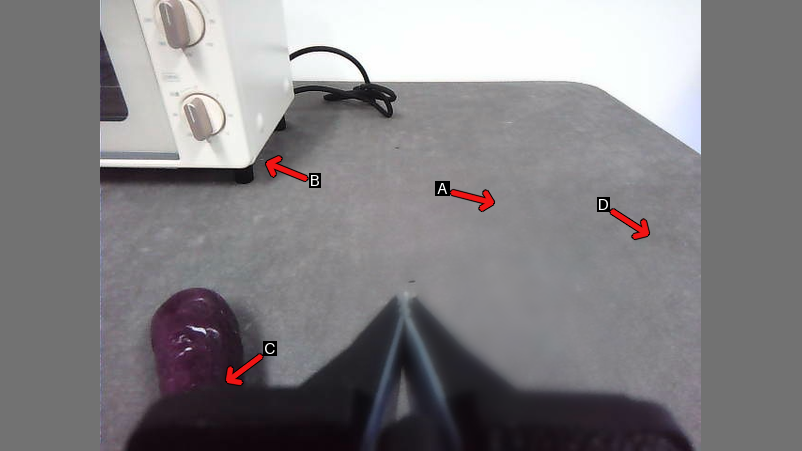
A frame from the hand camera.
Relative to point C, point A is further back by 208mm.
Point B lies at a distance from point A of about 247mm.
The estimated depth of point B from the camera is 470mm.
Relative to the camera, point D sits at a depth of 379mm.
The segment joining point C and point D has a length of 351mm.
